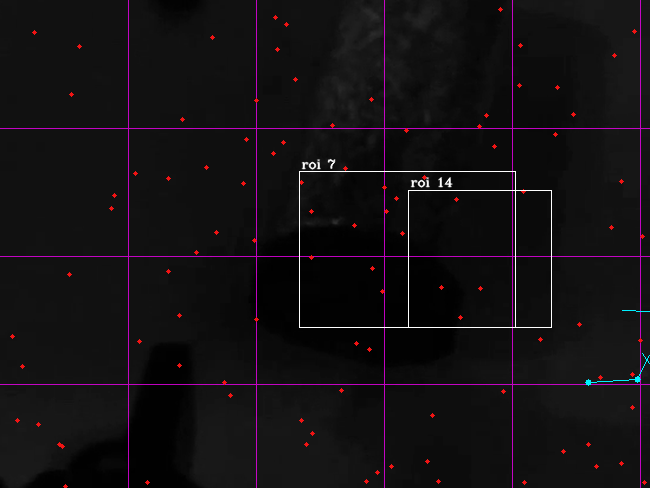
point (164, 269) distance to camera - 8.0 in
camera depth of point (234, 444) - 7.6 in
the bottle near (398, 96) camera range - 7.1 in
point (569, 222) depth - 9.0 in
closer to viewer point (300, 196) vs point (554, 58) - Point (300, 196)
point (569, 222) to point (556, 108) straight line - 1.3 in
